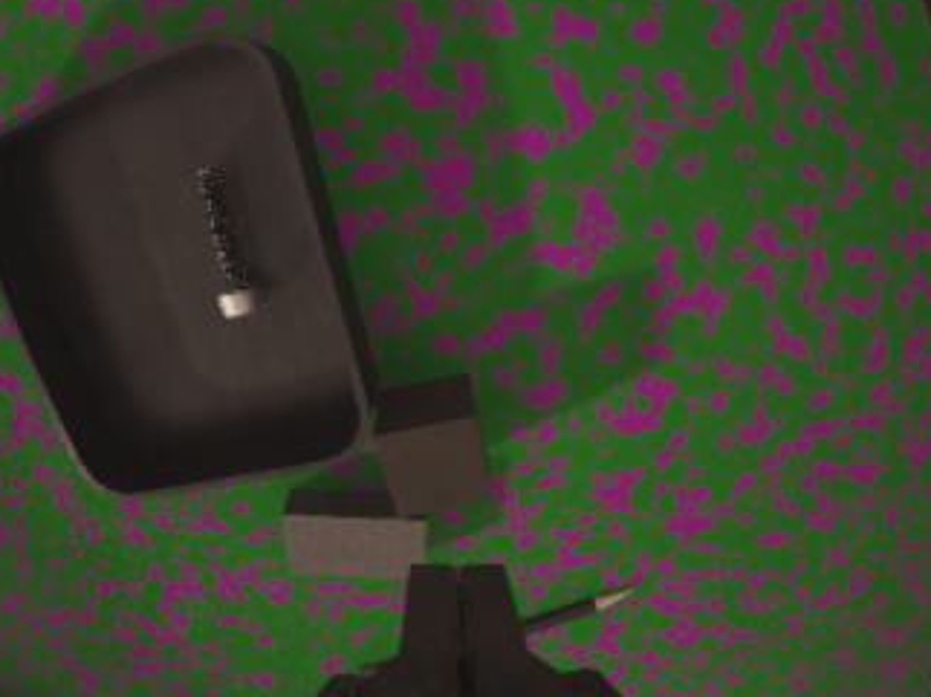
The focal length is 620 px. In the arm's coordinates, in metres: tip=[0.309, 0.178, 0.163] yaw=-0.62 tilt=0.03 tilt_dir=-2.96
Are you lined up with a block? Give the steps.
Block: pixel (432, 446)
Where the gripper would land: (448, 449)
Gap right in the image ~ -0.006 m
Gap up in the image ~ 0.001 m
Image right, in the arm's axes = (cos(yaw), sin(yaw)) = (cos(-0.62), sin(-0.62)) = (0.814, -0.581)
Image up, in the arm's axes = (-sin(yaw), cos(yaw)) = (0.581, 0.814)
Move = gap right * image right + gap up * image up = -0.006 * (0.814, -0.581) + 0.001 * (0.581, 0.814) = (-0.004, 0.004) m
New position = tip + move = (0.309, 0.178) + (-0.004, 0.004) = (0.305, 0.182) m
Distance to move = sqrt((-0.004)**2 + 0.004**2) = 0.006 m
Lined up (within 0.02 m)? 0.006 < 0.02, so yes
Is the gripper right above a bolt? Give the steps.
Bolt: pixel (232, 258)
Where the gripper would land: (448, 449)
Gap right in the image ~ -0.071 m
Gap up in the image ~ 0.060 m
Image right, in the arm's axes = (cos(yaw), sin(yaw)) = (cos(-0.62), sin(-0.62)) = (0.814, -0.581)
Image up, in the arm's axes = (-sin(yaw), cos(yaw)) = (0.581, 0.814)
Move = gap right * image right + gap up * image up = -0.071 * (0.814, -0.581) + 0.060 * (0.581, 0.814) = (-0.023, 0.090) m
New position = tip + move = (0.309, 0.178) + (-0.023, 0.090) = (0.286, 0.268) m
Distance to move = sqrt((-0.023)**2 + 0.090**2) = 0.093 m
Lined up (within 0.02 m)? 0.093 >= 0.02, so no
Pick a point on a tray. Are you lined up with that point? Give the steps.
Tray: pixel (151, 279)
Where the gripper would land: (448, 449)
Gap right in the image ~ -0.107 m
Gap up in the image ~ 0.052 m
Image right, in the arm's axes = (cos(yaw), sin(yaw)) = (cos(-0.62), sin(-0.62)) = (0.814, -0.581)
Image up, in the arm's axes = (-sin(yaw), cos(yaw)) = (0.581, 0.814)
Move = gap right * image right + gap up * image up = -0.107 * (0.814, -0.581) + 0.052 * (0.581, 0.814) = (-0.057, 0.104) m
New position = tip + move = (0.309, 0.178) + (-0.057, 0.104) = (0.252, 0.282) m
Distance to move = sqrt((-0.057)**2 + 0.104**2) = 0.119 m
Lined up (within 0.02 m)? 0.119 >= 0.02, so no
